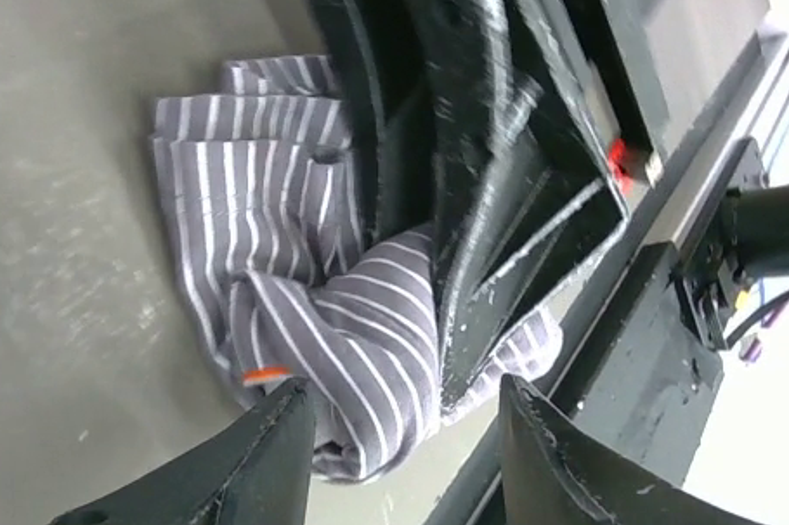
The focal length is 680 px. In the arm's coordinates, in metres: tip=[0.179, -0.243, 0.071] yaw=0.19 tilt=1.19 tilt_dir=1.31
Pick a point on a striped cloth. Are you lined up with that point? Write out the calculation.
Striped cloth: at (288, 297)
Going straight down, the gripper lands at: (354, 393)
Error right in the image ≈ -0.008 m
Error up in the image ≈ 0.024 m
Image right, in the arm's axes = (cos(yaw), sin(yaw)) = (cos(0.19), sin(0.19)) = (0.982, 0.189)
Image up, in the arm's axes = (-sin(yaw), cos(yaw)) = (-0.189, 0.982)
Move = error right * image right + error up * image up = -0.008 * (0.982, 0.189) + 0.024 * (-0.189, 0.982) = (-0.012, 0.022) m
New position = tip + move = (0.179, -0.243) + (-0.012, 0.022) = (0.167, -0.221) m
Distance to move = sqrt((-0.012)^2 + 0.022^2) = 0.025 m
Lined up (within 0.02 m)? 0.025 >= 0.02, so no
